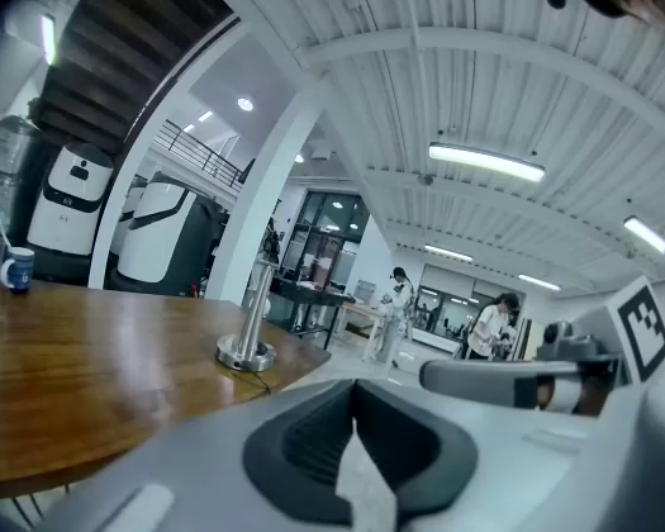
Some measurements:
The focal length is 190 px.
camera range to the lamp at pixel (250,329) - 0.42 m
